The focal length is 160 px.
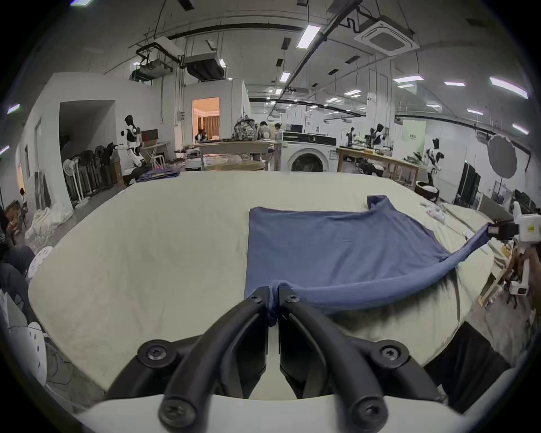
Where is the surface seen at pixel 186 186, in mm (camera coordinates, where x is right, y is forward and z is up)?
(-412, 708, 149)

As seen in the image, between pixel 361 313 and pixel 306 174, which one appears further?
pixel 306 174

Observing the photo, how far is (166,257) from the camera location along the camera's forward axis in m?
0.309

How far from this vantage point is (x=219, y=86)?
452.8cm

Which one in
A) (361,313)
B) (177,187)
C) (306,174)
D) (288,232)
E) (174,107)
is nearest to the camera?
(361,313)

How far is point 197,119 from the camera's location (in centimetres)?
532.4

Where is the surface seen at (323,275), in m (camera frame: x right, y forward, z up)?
(0.107, 0.299, -0.117)

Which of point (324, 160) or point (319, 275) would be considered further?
point (324, 160)

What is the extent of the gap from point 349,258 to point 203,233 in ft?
1.203

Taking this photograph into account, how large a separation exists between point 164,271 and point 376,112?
297.78 inches

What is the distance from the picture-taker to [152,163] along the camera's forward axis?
319.6cm

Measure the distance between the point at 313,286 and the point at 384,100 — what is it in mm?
7764

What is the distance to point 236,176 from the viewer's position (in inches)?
35.30

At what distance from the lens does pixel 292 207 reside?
1.816 ft

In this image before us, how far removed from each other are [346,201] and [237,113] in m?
6.166

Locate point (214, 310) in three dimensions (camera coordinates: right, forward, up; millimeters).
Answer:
(-92, 223, -152)

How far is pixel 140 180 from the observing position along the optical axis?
2.478ft

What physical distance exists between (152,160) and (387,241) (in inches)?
179.70

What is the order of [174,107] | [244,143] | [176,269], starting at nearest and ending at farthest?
[176,269], [244,143], [174,107]

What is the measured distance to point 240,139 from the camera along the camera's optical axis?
1542mm

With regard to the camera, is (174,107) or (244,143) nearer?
(244,143)

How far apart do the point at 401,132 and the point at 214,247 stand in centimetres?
659.1

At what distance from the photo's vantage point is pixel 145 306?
19.8 centimetres
